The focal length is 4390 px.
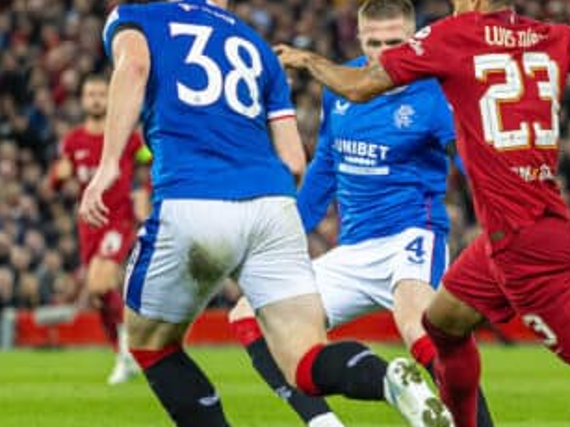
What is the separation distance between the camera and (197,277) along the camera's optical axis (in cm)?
1762

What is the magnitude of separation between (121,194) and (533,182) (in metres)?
21.4

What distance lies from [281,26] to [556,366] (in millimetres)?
14845

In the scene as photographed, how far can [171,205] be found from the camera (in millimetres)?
17748

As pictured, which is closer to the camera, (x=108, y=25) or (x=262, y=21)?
(x=108, y=25)

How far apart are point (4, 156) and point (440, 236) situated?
32.9m

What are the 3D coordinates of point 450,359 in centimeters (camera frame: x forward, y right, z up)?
(1958, 74, -65)

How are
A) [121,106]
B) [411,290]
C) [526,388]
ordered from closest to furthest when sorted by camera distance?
1. [121,106]
2. [411,290]
3. [526,388]

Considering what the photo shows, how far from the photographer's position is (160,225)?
58.1 ft

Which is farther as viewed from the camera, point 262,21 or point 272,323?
point 262,21

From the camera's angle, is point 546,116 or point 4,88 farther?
point 4,88

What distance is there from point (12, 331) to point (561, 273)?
3855 centimetres

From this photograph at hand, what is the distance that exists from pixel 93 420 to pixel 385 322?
90.8 feet

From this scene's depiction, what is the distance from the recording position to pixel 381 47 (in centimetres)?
2218

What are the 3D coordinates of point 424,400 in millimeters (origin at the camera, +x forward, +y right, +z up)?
(17632, 559, -750)

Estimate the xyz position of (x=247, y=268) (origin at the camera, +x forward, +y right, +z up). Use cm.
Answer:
(1793, -15, -22)

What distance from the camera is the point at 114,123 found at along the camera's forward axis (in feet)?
56.6

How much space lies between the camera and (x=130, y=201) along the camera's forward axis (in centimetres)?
4123

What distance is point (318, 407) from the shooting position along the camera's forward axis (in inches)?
864

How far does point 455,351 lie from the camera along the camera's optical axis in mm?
19566

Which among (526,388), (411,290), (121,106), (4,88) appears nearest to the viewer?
(121,106)

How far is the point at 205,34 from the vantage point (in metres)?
17.8

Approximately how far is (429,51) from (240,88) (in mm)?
969
